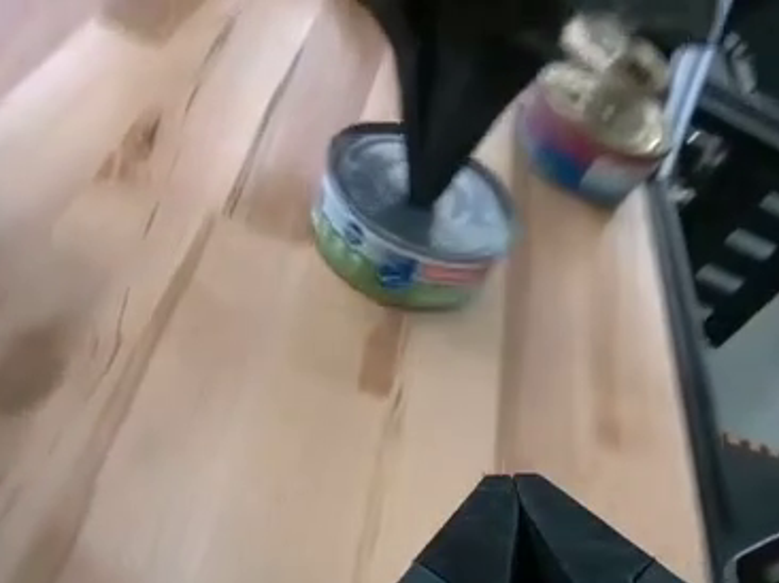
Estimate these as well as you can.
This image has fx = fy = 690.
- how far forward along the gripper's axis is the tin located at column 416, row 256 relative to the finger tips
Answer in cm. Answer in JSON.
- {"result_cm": 17.1}
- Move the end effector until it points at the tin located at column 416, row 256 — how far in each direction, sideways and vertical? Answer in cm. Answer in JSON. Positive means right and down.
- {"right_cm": -2.6, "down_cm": -1.3}
